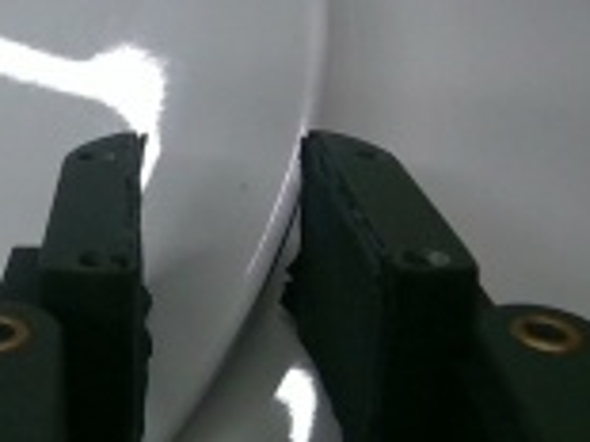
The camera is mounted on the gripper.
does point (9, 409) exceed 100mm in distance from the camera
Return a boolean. false
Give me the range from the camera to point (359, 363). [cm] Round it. I'd estimate 8cm.
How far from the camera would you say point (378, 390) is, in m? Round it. Roughly 0.08m.
